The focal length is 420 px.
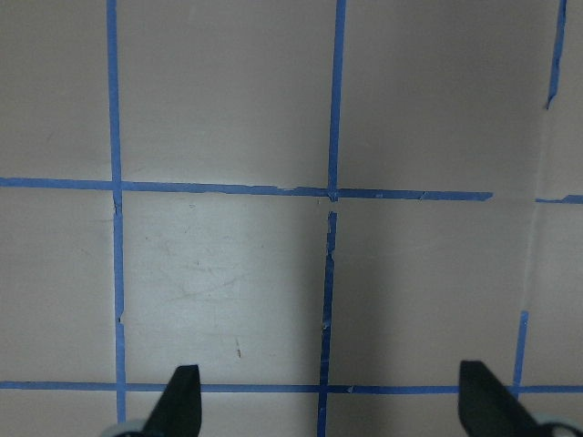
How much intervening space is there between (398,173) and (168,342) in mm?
332

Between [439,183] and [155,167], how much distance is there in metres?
0.32

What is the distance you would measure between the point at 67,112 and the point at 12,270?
19.0 centimetres

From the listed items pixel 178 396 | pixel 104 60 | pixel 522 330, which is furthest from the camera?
pixel 522 330

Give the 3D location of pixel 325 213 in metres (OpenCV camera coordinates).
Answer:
(0.036, -0.008, 0.482)

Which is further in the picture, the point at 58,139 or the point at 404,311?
the point at 404,311

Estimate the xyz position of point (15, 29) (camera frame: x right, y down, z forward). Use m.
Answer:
(-0.291, -0.200, 0.439)

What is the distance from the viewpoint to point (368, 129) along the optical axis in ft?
1.54

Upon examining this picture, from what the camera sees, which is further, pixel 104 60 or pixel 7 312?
pixel 7 312

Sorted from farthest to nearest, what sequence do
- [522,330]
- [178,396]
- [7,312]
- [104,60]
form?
[522,330] → [7,312] → [104,60] → [178,396]

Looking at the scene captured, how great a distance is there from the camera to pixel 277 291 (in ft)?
1.62

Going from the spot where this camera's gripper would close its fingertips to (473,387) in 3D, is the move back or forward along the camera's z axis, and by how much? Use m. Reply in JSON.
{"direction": "back", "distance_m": 0.027}

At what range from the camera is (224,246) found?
1.582 feet

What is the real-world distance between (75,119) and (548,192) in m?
0.54

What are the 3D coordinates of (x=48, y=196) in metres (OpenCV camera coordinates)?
(-0.270, -0.027, 0.465)

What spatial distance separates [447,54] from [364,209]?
192mm

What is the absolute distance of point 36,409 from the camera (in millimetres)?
500

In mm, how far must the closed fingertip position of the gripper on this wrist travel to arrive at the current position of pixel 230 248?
335

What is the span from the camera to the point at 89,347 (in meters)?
0.49

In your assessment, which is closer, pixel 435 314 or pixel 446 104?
pixel 446 104

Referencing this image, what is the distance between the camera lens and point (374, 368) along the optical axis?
512 mm

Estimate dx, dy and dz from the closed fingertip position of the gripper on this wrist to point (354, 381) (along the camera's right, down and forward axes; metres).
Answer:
(0.061, 0.138, 0.353)

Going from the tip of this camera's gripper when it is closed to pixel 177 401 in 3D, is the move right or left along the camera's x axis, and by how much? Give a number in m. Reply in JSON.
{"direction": "left", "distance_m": 0.046}

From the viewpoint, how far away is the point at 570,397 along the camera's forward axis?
0.53m

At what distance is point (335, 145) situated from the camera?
0.47 m

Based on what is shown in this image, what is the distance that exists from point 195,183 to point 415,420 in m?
0.39

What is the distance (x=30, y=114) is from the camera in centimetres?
45.2
